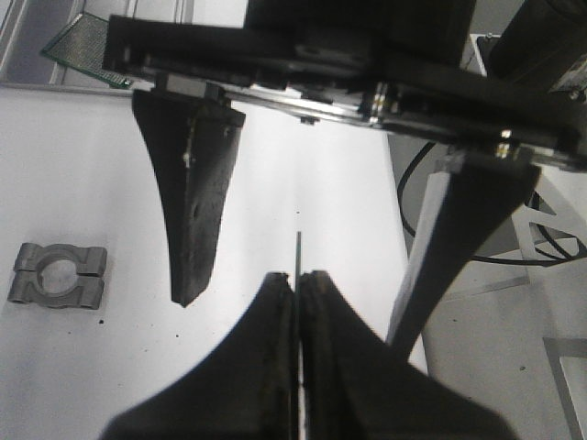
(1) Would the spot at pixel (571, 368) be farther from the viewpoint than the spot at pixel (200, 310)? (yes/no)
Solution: Yes
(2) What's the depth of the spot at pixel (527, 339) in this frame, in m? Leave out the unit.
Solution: 0.571
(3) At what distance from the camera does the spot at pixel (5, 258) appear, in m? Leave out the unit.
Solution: 0.299
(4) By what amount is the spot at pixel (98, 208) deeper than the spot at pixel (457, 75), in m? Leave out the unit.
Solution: 0.196
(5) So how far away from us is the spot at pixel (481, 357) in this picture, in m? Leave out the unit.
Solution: 0.634
